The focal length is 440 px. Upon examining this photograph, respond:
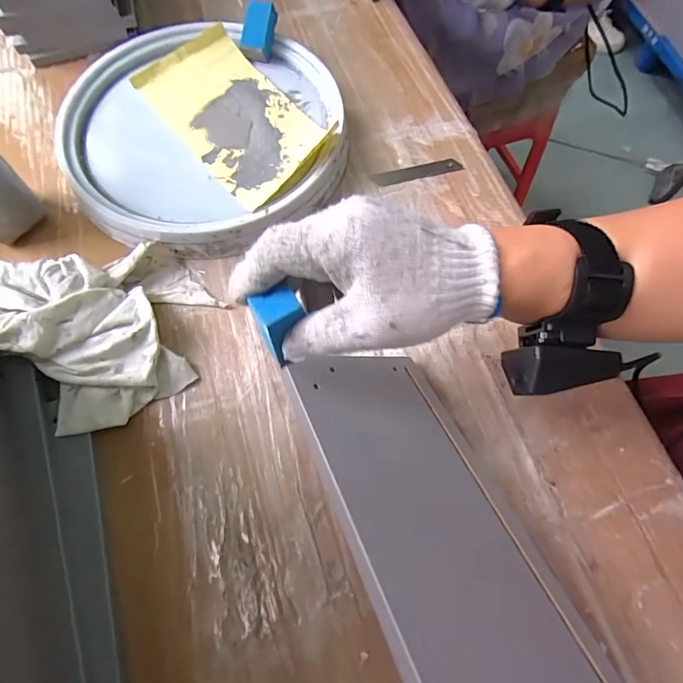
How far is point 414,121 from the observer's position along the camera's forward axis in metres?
0.512

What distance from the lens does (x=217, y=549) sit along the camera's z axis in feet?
1.119

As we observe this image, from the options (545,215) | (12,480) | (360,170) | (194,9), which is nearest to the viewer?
(545,215)

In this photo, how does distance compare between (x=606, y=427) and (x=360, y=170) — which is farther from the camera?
(x=360, y=170)

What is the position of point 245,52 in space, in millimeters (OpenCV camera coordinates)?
(-112, -337, 514)

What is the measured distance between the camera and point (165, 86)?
1.642 feet

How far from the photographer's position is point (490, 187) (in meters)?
0.474

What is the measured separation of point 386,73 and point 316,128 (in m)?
0.147

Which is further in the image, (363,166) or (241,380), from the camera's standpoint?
(363,166)

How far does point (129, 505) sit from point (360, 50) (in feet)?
1.875

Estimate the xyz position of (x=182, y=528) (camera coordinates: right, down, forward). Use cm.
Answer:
(-12.6, 14.9, 35.1)

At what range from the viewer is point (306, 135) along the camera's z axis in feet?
1.536

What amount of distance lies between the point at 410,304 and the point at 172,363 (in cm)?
24.5

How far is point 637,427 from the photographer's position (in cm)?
37.5

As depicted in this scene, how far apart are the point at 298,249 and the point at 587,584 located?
327mm

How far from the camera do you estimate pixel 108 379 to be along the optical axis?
367mm

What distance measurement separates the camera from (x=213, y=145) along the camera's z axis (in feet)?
1.534

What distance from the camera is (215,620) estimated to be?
32.7 cm

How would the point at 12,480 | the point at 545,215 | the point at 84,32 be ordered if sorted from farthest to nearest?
the point at 84,32 → the point at 12,480 → the point at 545,215

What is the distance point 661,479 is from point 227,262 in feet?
1.404

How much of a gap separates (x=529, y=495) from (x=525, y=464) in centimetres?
2.5

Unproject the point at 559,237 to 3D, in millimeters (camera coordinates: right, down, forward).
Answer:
(120, -57, 242)

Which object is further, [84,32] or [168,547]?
[84,32]
